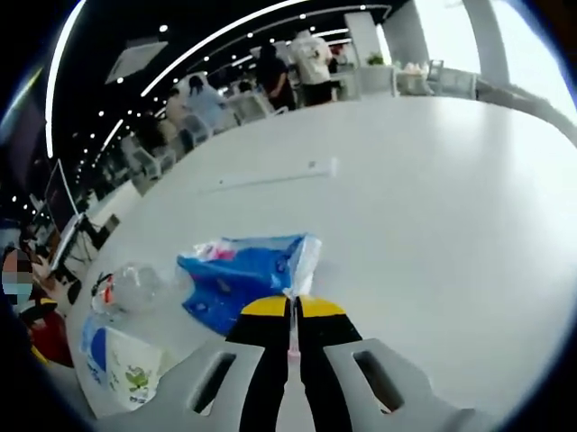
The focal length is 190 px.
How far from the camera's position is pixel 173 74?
2964mm

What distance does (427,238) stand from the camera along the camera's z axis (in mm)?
147

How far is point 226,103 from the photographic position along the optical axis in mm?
2647

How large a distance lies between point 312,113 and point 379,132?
14.23 inches

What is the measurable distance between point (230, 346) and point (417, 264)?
0.499 ft

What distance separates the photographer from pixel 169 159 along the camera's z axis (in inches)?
88.71

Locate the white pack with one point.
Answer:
(122, 364)

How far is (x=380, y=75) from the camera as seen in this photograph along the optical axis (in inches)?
52.84

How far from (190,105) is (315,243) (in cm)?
303.8

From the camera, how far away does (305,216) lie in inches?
8.89

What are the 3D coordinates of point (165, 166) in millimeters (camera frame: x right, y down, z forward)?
(-1794, -647, 2227)

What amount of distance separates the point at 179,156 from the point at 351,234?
2.911 m

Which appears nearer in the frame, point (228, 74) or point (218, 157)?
point (218, 157)

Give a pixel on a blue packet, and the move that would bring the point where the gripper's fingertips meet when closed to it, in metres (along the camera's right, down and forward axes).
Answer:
(243,274), offset (-0.048, -0.008, 0.008)

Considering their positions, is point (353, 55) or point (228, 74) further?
point (353, 55)

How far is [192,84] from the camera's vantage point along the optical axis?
2.133 metres

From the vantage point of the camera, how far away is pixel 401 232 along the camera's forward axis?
164mm

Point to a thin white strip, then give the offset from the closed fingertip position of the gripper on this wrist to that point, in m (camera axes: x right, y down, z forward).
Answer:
(270, 178), offset (-0.048, -0.114, 0.198)

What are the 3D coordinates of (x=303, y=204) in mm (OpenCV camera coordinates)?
(14, -10, 243)

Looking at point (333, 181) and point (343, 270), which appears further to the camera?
point (333, 181)
